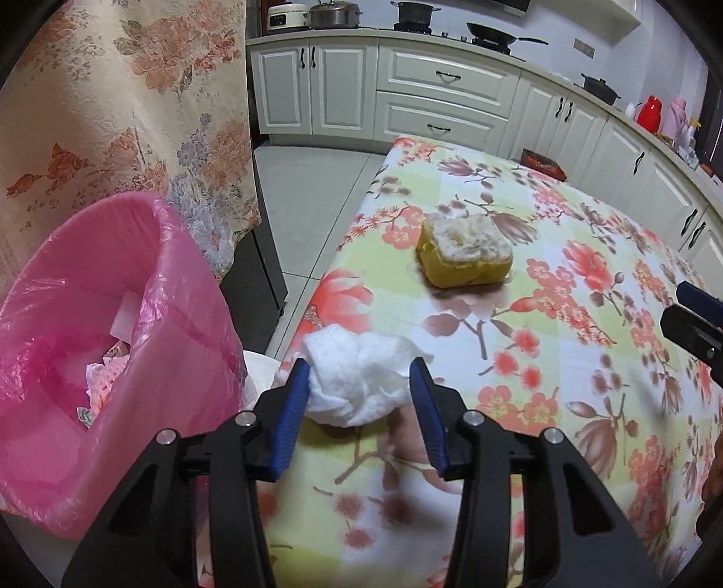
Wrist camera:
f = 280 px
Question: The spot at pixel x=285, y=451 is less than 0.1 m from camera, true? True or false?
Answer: True

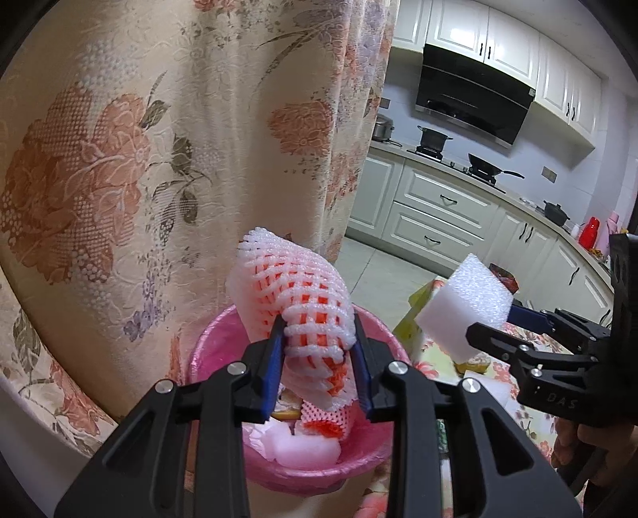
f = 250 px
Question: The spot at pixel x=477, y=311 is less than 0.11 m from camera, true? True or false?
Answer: False

